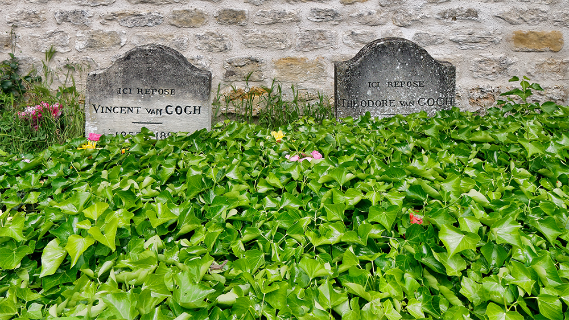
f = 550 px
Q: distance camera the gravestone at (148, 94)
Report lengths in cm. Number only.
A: 249.0
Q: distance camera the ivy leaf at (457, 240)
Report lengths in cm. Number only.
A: 122.9
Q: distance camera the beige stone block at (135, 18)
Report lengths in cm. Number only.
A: 313.1
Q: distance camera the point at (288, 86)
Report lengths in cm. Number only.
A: 319.8
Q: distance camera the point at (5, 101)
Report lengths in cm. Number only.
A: 313.4
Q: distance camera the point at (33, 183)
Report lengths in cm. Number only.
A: 155.8
